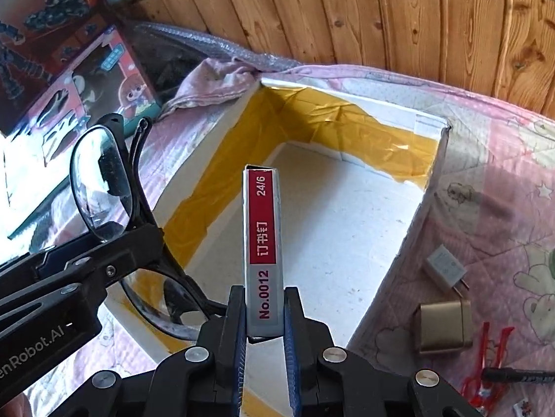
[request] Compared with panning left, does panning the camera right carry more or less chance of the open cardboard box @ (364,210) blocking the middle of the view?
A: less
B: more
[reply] B
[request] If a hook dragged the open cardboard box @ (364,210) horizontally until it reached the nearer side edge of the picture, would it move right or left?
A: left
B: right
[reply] B
